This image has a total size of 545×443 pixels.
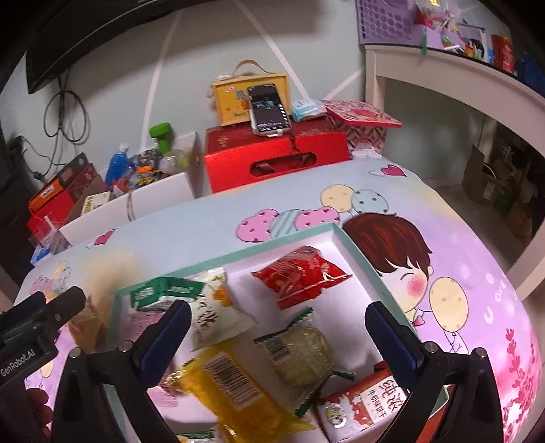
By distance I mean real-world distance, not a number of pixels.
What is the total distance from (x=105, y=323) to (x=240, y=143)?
421mm

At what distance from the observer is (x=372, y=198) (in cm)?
29.6

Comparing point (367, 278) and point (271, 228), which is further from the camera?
point (271, 228)

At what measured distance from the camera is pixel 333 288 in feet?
0.70

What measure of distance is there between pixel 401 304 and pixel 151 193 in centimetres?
46.1

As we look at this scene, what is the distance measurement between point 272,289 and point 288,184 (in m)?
0.21

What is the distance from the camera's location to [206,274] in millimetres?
233

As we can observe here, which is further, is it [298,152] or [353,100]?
[353,100]

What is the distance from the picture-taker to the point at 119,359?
0.170ft

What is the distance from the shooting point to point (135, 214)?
383mm

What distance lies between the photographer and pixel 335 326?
185mm

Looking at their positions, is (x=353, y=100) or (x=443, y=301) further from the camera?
(x=353, y=100)

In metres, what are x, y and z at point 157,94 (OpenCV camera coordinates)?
(-0.367, -0.452, 0.455)

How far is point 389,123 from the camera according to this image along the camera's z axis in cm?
44.4

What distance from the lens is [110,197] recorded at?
0.45m

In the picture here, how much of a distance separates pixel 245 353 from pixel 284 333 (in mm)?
45

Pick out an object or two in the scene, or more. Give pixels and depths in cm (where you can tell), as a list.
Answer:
- purple basket (388, 20)
- white shelf (442, 75)
- yellow packet (235, 391): 11.7 cm

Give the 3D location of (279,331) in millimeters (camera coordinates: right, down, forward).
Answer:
(4, 88, 189)
